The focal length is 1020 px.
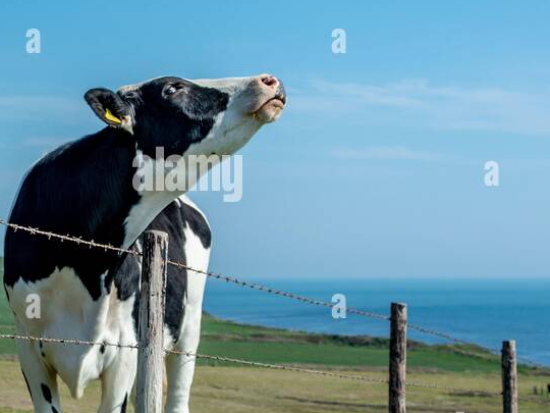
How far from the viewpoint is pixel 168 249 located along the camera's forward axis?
27.8ft

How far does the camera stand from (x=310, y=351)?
2697 inches

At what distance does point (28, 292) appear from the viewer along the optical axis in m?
7.00

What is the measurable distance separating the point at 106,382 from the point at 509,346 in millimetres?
7451

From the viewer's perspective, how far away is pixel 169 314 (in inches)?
321

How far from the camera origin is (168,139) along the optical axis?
6994 millimetres

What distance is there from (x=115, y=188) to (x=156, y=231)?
493mm

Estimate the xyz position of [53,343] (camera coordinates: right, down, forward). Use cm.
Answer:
(-152, 93, 688)

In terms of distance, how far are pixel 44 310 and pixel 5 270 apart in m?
0.54

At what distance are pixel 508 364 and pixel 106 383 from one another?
25.3 feet

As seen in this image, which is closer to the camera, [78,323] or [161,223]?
[78,323]

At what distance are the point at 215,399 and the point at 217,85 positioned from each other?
2829 cm

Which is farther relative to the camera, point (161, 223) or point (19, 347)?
point (161, 223)

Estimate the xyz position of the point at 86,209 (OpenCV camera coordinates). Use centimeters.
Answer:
(-130, 2, 697)

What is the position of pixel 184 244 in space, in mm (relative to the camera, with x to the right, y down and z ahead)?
(-786, 328, 8844)

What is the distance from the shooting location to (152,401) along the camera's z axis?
6485 mm

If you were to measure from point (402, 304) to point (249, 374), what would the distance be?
40.9m

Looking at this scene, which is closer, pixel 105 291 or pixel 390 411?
pixel 105 291

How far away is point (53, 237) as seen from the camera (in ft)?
21.5

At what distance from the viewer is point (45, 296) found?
274 inches

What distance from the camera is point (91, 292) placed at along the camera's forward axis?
687 cm
